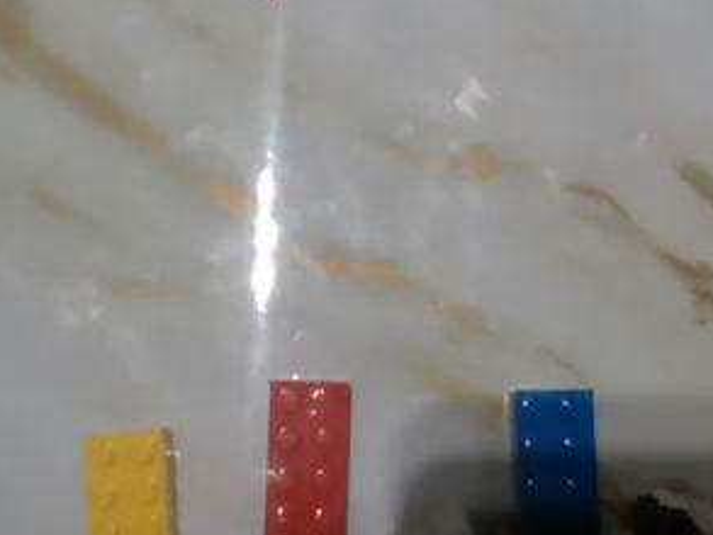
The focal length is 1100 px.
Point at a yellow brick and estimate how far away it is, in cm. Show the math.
Pixel: (132, 531)
Endpoints: (88, 517), (173, 512)
Apparent size = √((173 − 88)² + (517 − 512)²) = 85 px
True size ≈ 1.7 cm
Depth = focal length × true size ÷ apparent size = 1100 × 1.7 ÷ 85 = 22.0 cm
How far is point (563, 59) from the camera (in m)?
0.24
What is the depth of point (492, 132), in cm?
23.5
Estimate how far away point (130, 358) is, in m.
0.23
